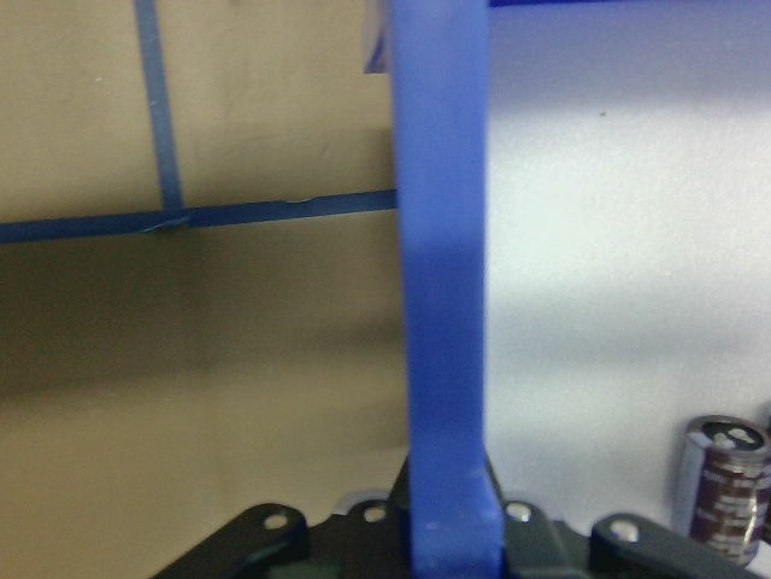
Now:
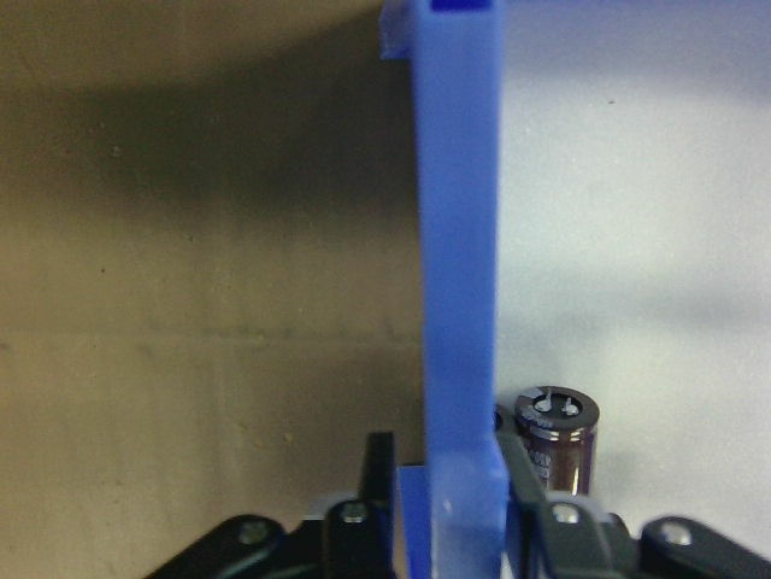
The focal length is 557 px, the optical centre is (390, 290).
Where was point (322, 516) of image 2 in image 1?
on the gripper
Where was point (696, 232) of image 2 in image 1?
out of view
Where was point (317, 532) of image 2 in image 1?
on the gripper
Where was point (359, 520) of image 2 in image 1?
on the gripper
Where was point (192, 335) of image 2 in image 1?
hidden
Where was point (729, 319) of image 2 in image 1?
out of view
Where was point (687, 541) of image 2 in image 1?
on the gripper
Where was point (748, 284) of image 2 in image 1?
out of view
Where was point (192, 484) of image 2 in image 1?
out of view
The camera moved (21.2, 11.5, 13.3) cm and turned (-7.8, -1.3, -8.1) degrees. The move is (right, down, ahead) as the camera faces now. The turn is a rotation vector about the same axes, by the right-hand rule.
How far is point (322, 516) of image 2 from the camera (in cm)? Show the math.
Match in image 1: it moves with the camera, so can't triangulate
Depth by eye ≈ 11.6 cm
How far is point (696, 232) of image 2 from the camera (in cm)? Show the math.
Match in image 1: out of view, so can't triangulate
Depth by eye ≈ 21.9 cm
